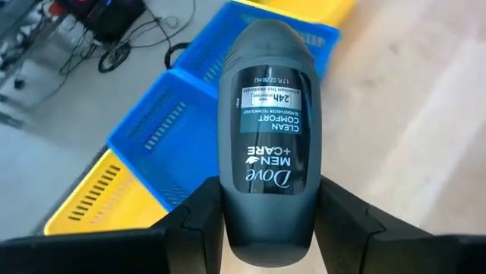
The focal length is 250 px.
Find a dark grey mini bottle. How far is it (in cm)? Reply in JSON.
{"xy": [266, 133], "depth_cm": 8.7}
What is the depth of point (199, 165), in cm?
28.4
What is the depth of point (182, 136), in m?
0.309
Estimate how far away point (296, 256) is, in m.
0.088
